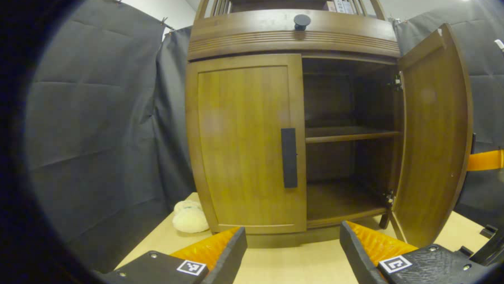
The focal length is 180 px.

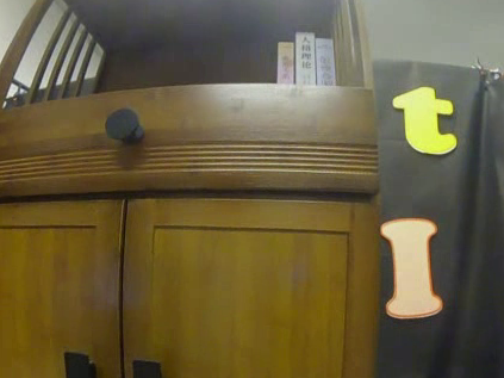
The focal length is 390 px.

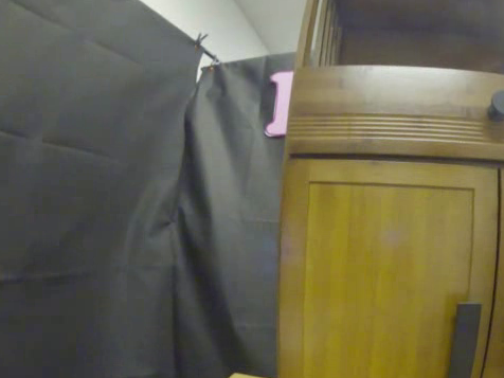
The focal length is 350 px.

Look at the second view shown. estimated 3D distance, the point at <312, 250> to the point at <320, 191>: 7.5 cm.
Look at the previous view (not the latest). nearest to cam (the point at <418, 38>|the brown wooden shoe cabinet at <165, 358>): The brown wooden shoe cabinet at <165, 358>.
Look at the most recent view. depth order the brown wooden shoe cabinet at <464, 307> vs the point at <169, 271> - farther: The point at <169, 271>.
